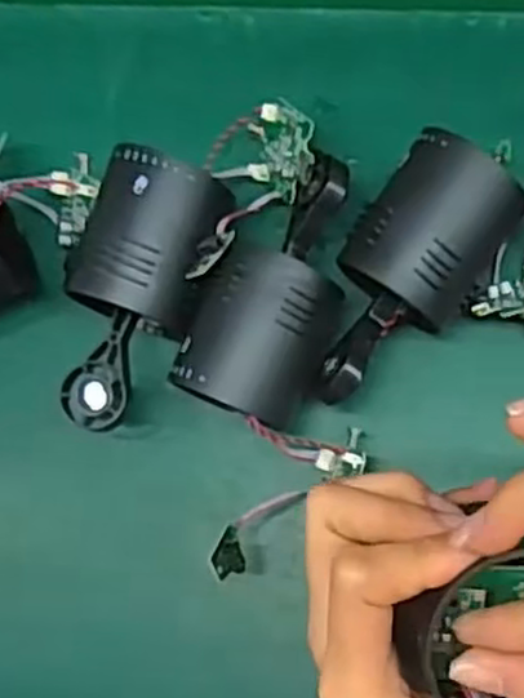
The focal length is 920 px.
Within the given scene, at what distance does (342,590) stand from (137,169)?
0.753ft

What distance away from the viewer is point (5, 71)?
49.3 cm

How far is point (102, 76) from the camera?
48.4 centimetres

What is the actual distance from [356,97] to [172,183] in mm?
110

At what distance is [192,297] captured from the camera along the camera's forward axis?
0.41m

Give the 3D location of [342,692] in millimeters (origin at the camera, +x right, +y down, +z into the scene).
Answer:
(21, 91, 233)

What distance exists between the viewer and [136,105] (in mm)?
480

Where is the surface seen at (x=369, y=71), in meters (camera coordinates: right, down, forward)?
(0.053, -0.127, 0.455)

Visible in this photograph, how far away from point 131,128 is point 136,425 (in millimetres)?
147

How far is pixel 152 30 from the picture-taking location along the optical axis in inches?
18.76

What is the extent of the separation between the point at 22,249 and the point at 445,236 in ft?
0.68

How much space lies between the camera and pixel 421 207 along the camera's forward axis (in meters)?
0.37

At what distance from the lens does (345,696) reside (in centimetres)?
23.2

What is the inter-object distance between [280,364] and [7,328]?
0.15 metres

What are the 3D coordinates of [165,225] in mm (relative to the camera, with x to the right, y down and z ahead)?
(-37, -48, 396)

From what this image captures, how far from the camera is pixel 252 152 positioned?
1.477 feet

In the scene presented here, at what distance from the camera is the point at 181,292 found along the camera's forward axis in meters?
0.40

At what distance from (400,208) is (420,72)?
0.10 meters
